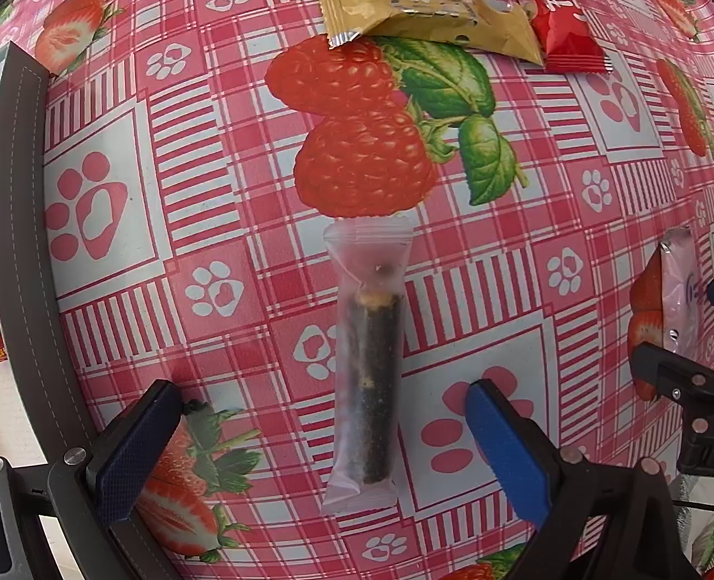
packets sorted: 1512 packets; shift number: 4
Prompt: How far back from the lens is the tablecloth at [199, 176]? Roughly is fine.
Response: 12 centimeters, roughly.

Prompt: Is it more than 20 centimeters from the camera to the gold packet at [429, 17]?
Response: no

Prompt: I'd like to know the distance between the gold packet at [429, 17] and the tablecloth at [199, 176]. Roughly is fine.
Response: My estimate is 13 centimeters.

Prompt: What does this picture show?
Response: A gripper with blue-padded fingers is over a clear-wrapped dark stick on a red and white patterned cloth printed with fruit and paw prints, with other wrapped packets nearby.

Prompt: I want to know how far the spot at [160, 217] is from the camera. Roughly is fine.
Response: I'd say 12 centimeters.

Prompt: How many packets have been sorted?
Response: 1512 packets

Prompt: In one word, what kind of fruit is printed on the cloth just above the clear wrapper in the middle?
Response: Raspberries

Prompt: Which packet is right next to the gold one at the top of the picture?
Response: A red packet

